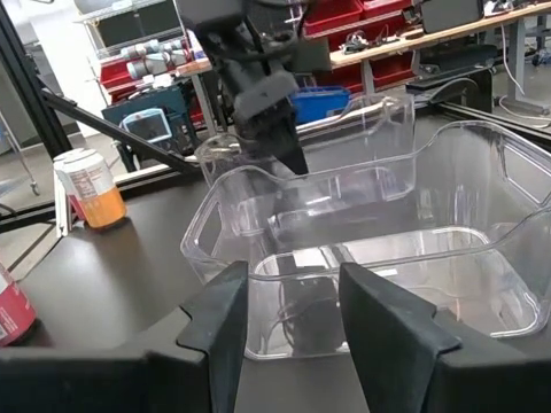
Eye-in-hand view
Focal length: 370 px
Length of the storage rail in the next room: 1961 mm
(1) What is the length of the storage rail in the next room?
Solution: 1961 mm
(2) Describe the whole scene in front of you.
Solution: Two dark gripper fingers reach toward a clear plastic bin on a dark tabletop, with another clear bin behind it and a black robot arm reaching down from above. A white and orange container stands to the left, and part of a red can shows at the left edge. In the background are workbenches, red bins and assorted equipment.
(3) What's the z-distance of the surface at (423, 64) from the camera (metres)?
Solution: 2.38
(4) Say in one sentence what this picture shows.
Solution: Your gripper is open in front of clear plastic bins on a dark table in a workshop-like room, with another robot arm reaching in from above.
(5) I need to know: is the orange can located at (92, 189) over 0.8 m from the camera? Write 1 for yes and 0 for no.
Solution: 0
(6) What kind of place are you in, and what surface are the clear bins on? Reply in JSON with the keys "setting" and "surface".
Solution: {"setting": "workshop or robotics lab", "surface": "dark tabletop"}
